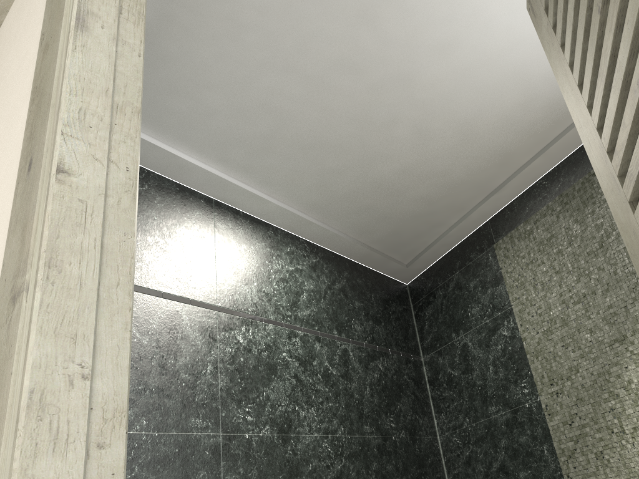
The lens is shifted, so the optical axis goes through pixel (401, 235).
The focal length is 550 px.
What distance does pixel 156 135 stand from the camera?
2374mm

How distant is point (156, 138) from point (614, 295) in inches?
90.0

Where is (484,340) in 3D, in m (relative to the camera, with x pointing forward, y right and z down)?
(3.52, 0.54, 0.68)

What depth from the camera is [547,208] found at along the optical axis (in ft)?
10.4

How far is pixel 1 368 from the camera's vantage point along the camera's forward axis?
2.61 ft

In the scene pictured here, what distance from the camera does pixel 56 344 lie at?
79 centimetres

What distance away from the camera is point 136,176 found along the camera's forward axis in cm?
104

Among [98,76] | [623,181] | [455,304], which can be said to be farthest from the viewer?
[455,304]

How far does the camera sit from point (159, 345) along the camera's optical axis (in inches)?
86.7

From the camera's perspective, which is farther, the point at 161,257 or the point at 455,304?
the point at 455,304

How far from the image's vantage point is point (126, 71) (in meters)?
1.13

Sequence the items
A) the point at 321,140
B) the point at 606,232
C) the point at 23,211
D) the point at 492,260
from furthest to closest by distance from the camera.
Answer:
the point at 492,260 > the point at 606,232 > the point at 321,140 > the point at 23,211

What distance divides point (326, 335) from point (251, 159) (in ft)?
3.71

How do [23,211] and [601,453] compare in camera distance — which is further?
[601,453]

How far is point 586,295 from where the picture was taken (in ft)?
9.45

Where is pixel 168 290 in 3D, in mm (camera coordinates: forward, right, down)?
(2345, -1003, 239)

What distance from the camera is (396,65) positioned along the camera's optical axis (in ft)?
7.44

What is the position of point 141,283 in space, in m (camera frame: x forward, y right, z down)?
(2.25, -1.07, 0.20)

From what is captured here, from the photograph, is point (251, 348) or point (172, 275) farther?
point (251, 348)

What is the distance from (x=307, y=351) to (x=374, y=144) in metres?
1.18

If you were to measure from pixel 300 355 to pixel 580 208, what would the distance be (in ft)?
5.61

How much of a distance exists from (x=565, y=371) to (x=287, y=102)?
1.99 meters

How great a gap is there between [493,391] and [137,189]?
2814 mm
